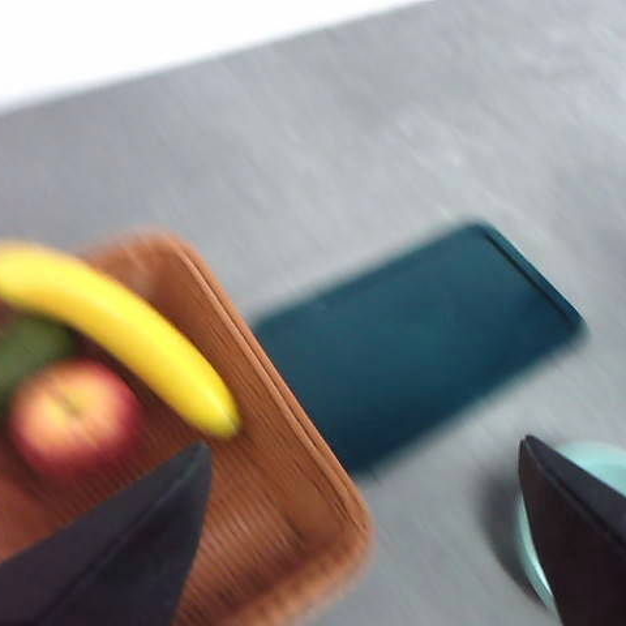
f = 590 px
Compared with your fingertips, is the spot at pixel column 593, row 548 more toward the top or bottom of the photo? bottom
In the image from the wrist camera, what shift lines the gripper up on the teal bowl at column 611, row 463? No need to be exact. right by 18 centimetres / down by 19 centimetres
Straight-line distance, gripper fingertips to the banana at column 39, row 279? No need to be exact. approximately 33 centimetres
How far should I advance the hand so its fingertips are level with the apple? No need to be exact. approximately 20 centimetres
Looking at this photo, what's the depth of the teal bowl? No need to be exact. approximately 44 centimetres
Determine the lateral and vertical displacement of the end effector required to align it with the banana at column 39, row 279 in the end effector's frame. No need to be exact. left by 21 centimetres / down by 4 centimetres
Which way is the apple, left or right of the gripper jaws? left
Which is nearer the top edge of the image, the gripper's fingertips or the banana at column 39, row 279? the banana at column 39, row 279
